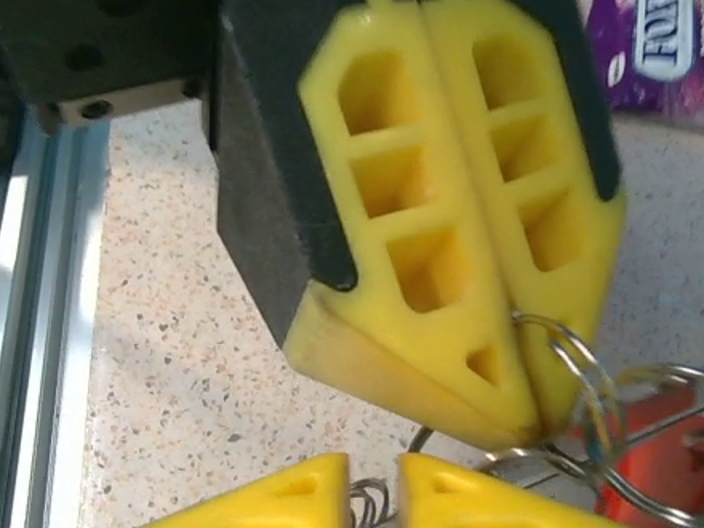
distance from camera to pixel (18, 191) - 327 mm
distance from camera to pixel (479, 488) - 78 mm
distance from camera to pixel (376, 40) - 81 mm
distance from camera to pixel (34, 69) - 94 mm
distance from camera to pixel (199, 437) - 270 mm
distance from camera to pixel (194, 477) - 262 mm
